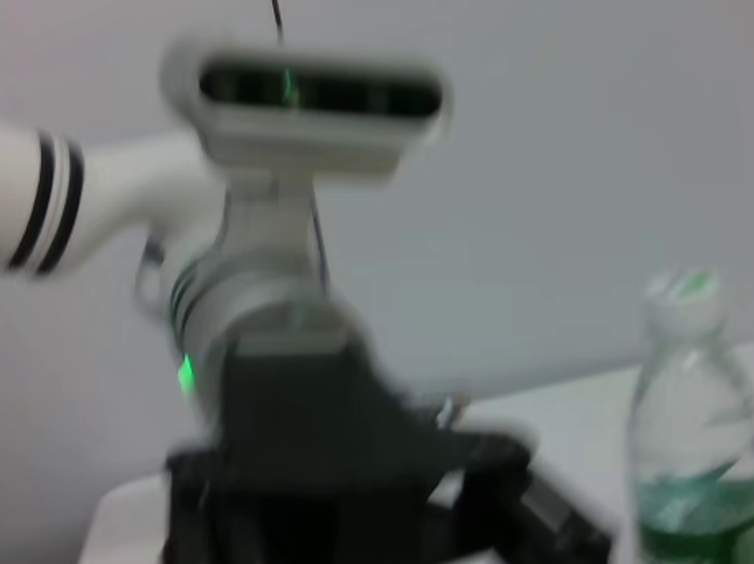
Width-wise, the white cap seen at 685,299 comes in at 0.032 m.
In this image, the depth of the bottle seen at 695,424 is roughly 0.418 m.
